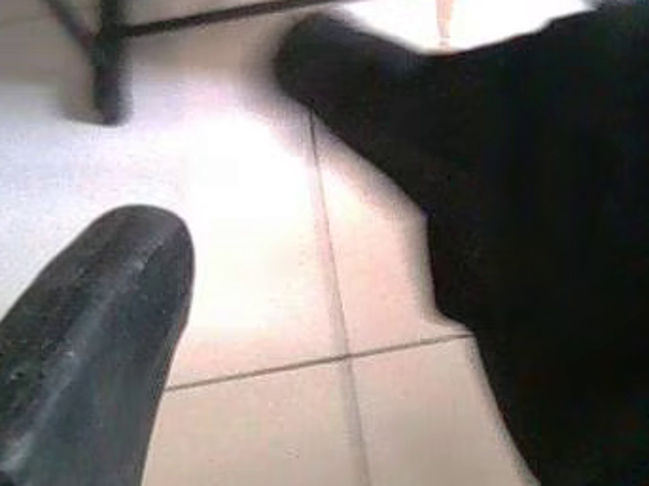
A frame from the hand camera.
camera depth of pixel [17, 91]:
92 cm.
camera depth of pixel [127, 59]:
92 cm.
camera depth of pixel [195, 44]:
92 cm.
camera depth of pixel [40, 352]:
7 cm.
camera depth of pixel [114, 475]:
8 cm.
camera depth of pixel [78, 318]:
7 cm.
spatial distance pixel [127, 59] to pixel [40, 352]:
91 cm.
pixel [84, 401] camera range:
7 cm.
